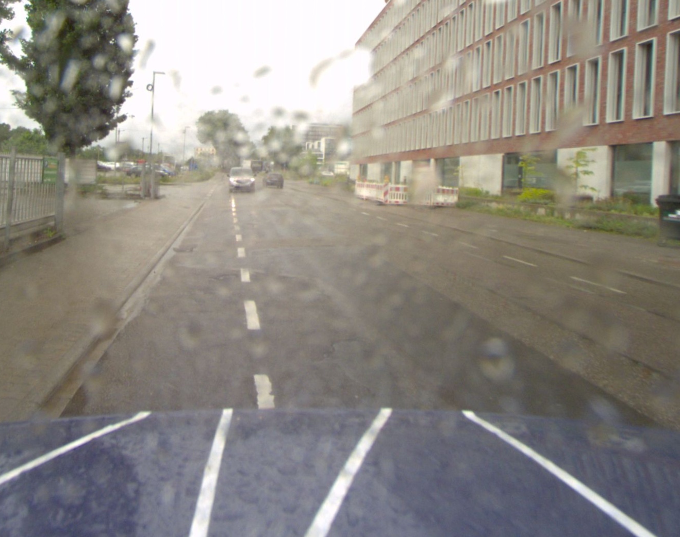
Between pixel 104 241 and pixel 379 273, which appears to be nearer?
pixel 379 273

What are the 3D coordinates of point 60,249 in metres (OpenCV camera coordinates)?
(-5.23, -0.25, 8.02)

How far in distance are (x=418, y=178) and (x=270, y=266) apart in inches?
1534

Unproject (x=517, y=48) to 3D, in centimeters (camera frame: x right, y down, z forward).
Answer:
(1011, -1285, 2859)

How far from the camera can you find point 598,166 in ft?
67.5

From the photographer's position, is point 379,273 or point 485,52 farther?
point 485,52

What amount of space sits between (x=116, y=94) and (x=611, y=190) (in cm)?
2144

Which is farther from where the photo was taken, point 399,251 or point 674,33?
point 674,33

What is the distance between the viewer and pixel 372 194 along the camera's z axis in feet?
94.5

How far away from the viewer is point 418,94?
44100 millimetres

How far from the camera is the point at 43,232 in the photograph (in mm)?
7840

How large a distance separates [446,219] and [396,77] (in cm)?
3323

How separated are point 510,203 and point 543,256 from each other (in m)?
12.9

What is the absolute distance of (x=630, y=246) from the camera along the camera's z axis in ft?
51.9

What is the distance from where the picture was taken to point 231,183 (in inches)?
1250

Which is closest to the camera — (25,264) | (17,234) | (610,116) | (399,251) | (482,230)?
(25,264)

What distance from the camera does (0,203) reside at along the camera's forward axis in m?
6.52

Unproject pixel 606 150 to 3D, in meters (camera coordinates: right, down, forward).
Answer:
(10.85, -5.18, 22.35)

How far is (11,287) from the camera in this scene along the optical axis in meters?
5.63

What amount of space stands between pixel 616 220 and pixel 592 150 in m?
6.79

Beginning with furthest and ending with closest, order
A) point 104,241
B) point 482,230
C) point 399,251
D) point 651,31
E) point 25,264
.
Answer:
point 651,31
point 482,230
point 399,251
point 104,241
point 25,264

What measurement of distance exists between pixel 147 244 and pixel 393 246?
5.79 m

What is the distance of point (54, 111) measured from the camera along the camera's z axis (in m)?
17.3
